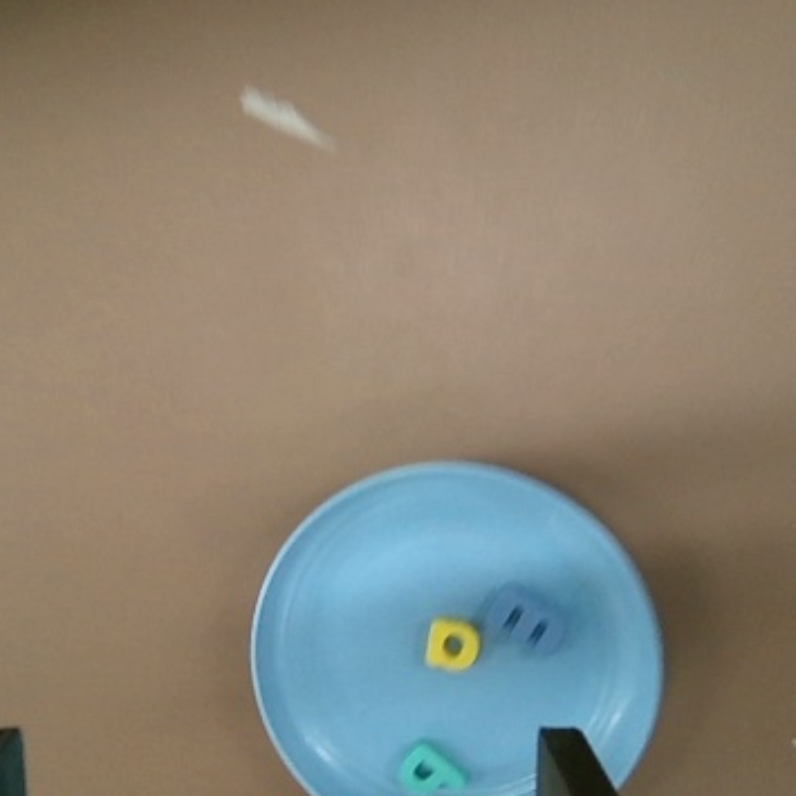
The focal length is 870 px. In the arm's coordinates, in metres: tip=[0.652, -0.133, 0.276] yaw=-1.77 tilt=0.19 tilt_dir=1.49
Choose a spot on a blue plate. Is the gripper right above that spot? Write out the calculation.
Blue plate: pixel (355, 633)
Where the gripper would land: (422, 484)
Error right in the image: about -0.036 m
Error up in the image: about -0.080 m
Image right, in the arm's axes = (cos(yaw), sin(yaw)) = (cos(-1.77), sin(-1.77)) = (-0.198, -0.980)
Image up, in the arm's axes = (-sin(yaw), cos(yaw)) = (0.980, -0.198)
Move = error right * image right + error up * image up = -0.036 * (-0.198, -0.980) + (-0.080) * (0.980, -0.198) = (-0.071, 0.051) m
New position = tip + move = (0.652, -0.133) + (-0.071, 0.051) = (0.581, -0.082) m
Length of the move = sqrt((-0.071)^2 + 0.051^2) = 0.087 m
Lined up (within 0.02 m)? 0.087 >= 0.02, so no
